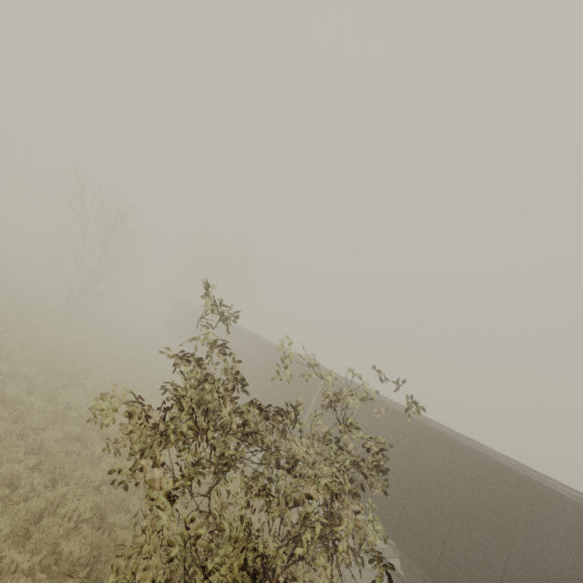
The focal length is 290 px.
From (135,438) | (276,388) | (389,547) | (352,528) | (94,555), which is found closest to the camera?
(135,438)

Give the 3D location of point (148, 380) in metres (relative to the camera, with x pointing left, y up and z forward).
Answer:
(8.38, -5.22, 17.12)

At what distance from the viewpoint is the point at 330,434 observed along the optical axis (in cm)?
512

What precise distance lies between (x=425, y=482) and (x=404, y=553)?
80.9 inches

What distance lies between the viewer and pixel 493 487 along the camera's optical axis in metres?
8.08

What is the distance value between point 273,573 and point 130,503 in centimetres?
568

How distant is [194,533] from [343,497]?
2.09 meters

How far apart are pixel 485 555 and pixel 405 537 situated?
215cm

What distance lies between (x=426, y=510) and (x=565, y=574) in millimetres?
3086

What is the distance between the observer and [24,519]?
5.98 m

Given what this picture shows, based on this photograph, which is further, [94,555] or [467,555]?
[467,555]

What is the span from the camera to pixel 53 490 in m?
6.79

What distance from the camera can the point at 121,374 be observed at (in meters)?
15.6

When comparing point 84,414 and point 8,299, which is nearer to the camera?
point 84,414

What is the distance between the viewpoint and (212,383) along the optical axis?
4.10m

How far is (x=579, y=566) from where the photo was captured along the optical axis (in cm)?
650

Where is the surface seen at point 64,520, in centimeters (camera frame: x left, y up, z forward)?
(474, -478, 608)

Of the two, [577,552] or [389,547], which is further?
[389,547]

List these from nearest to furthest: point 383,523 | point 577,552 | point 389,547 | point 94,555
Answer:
point 94,555
point 577,552
point 383,523
point 389,547

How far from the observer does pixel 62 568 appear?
5.42 m

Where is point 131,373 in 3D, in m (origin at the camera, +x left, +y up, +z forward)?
(9.37, -4.83, 17.08)
